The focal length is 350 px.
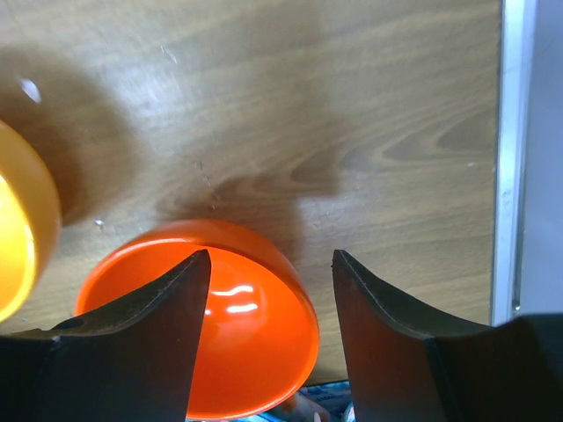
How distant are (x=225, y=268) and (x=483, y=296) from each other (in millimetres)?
163

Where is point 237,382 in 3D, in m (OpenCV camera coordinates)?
(-0.026, 0.094, 0.190)

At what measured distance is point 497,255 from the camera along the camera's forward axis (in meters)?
0.203

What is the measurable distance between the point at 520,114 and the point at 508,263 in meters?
0.088

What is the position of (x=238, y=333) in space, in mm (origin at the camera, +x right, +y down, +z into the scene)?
(-27, 72, 207)

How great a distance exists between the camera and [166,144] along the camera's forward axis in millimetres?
179

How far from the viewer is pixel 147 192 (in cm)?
19.0

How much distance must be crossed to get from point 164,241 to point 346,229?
0.104 meters

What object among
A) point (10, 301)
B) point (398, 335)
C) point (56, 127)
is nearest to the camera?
point (398, 335)

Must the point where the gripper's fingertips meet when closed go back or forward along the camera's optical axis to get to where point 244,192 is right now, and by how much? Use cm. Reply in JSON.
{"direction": "forward", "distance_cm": 4.0}

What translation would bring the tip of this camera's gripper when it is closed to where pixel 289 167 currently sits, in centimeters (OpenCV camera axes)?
(0.9, -4.4, 3.4)

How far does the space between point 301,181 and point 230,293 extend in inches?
3.21

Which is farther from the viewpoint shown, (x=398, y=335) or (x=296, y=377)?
(x=296, y=377)

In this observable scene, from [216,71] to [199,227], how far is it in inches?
2.93

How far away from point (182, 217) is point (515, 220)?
0.618ft

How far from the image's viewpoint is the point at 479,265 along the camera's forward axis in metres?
0.208

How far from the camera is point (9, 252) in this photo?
7.04 inches

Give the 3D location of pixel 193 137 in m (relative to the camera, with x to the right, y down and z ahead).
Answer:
(-0.047, -0.039, 0.177)

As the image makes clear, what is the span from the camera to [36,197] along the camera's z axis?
0.470 feet

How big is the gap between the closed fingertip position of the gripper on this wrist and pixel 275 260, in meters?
0.006

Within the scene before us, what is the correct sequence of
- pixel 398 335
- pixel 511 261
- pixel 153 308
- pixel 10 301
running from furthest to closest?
1. pixel 511 261
2. pixel 10 301
3. pixel 153 308
4. pixel 398 335

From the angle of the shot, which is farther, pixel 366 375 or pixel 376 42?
pixel 376 42

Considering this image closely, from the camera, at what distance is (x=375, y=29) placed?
0.156 metres

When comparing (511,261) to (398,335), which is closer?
(398,335)

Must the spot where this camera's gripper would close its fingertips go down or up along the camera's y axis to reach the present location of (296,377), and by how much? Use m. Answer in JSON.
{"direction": "down", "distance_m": 0.062}

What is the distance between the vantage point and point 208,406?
7.14 inches

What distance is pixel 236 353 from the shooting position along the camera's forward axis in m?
0.201
